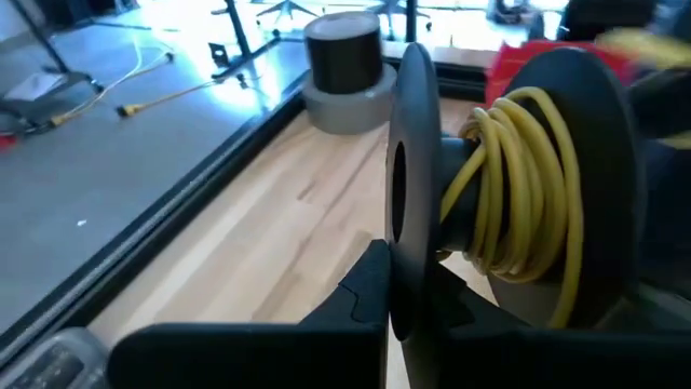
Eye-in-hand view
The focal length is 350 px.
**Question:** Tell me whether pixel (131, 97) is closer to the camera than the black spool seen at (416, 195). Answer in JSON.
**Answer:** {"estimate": false}

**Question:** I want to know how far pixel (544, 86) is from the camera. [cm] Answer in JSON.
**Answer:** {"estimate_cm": 10.2}

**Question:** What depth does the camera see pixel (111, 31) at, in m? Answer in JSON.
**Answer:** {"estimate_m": 3.775}

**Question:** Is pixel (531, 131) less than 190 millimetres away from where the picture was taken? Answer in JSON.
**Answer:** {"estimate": true}

